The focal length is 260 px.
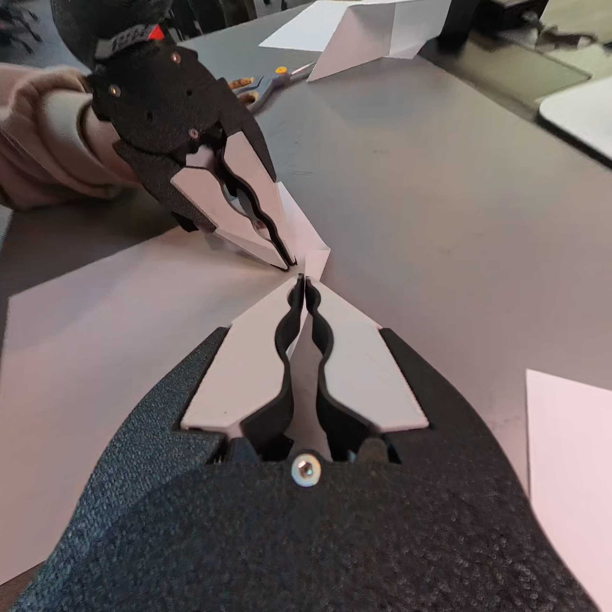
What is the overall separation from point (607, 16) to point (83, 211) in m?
0.756

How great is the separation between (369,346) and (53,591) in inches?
3.32

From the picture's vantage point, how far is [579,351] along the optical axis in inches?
6.52

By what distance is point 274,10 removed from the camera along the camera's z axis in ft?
8.478

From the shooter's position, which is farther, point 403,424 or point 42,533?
point 42,533

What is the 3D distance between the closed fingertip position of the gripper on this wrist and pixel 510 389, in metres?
0.144

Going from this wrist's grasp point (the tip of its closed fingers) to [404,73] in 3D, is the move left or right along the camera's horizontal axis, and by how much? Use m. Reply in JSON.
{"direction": "right", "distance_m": 0.137}

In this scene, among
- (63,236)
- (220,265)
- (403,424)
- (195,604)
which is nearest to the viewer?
(195,604)

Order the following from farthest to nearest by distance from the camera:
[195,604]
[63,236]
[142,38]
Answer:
[63,236]
[142,38]
[195,604]

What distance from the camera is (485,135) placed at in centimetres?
27.5

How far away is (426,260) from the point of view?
211 millimetres

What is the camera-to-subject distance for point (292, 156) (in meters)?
0.299

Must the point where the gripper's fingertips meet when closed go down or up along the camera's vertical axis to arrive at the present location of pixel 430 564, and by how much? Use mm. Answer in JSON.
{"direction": "down", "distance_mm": 55}

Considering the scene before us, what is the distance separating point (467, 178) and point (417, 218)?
72 mm

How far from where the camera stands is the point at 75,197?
302 millimetres

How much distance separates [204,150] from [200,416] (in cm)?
19.8

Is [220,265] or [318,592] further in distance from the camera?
[220,265]

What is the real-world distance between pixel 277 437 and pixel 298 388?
0.106 ft

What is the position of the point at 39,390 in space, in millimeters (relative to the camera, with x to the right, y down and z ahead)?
(-201, 64, 193)

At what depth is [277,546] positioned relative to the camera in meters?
0.042

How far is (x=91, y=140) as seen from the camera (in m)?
0.202

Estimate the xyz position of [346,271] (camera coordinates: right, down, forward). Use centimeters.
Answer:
(3.4, -2.9, 21.5)

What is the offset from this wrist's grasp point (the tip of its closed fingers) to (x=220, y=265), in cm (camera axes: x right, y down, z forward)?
(-7.8, -2.3, 8.1)

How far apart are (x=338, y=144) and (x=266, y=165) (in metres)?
0.148

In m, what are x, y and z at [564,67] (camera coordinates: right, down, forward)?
(0.319, -0.294, 0.316)

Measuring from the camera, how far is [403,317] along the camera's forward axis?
0.190m

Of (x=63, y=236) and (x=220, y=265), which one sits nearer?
(x=220, y=265)
